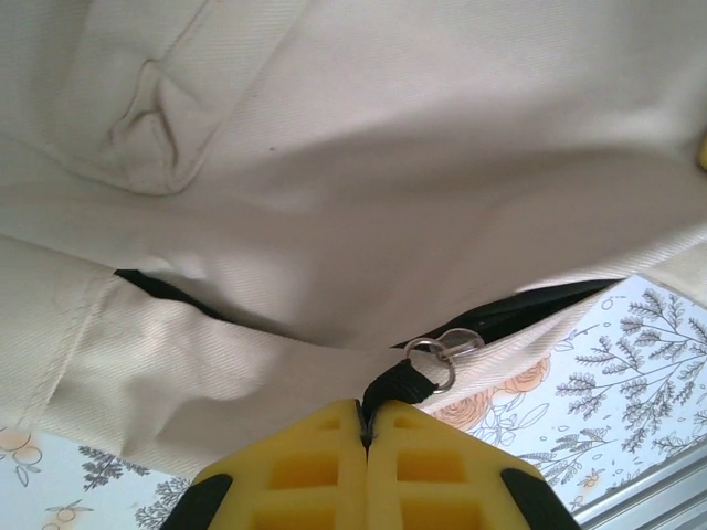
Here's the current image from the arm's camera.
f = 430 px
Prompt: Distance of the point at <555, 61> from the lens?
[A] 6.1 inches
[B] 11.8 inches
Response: A

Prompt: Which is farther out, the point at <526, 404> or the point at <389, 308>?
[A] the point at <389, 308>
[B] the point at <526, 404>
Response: B

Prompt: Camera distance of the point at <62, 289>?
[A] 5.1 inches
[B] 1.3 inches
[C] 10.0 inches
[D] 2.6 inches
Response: A

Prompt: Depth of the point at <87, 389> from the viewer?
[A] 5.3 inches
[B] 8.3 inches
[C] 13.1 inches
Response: A

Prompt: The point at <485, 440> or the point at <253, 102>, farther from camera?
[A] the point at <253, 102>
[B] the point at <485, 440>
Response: B

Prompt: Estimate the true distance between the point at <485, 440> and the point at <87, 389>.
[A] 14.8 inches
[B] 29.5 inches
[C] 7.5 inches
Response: C

